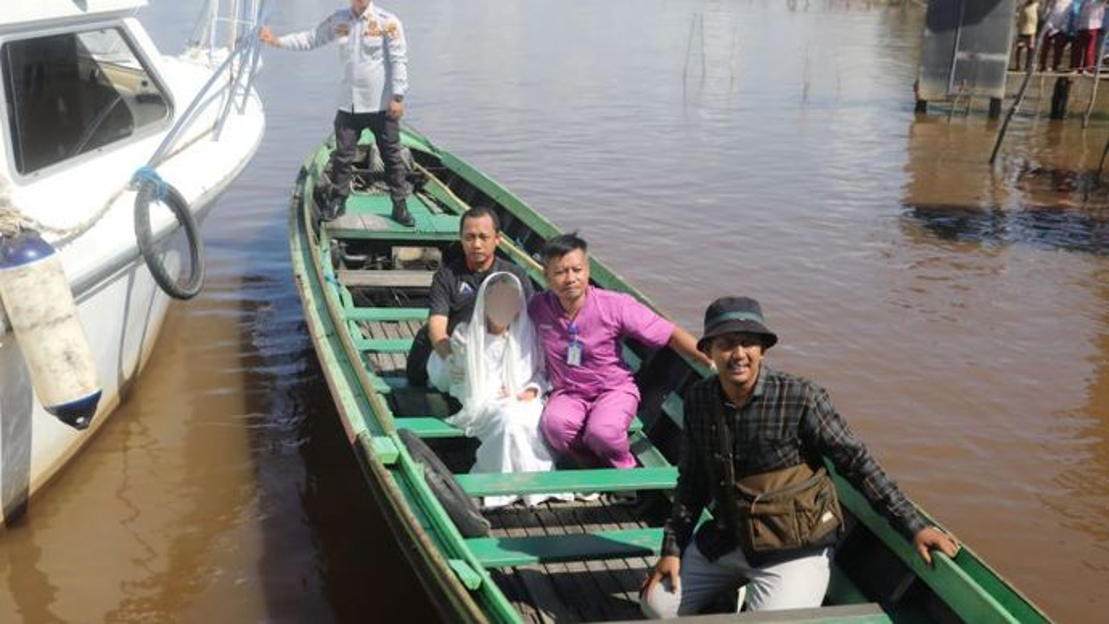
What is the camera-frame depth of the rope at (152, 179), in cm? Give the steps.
Edge pixels: (134, 173), (167, 193)
Actual size across the line of sight ≈ 20.6 cm
Apparent size = √((167 − 134)² + (193 − 173)²) = 39 px
Focal length ≈ 1050 px
Depth = focal length × actual size ÷ apparent size = 1050 × 20.6 ÷ 39 = 554.6 cm
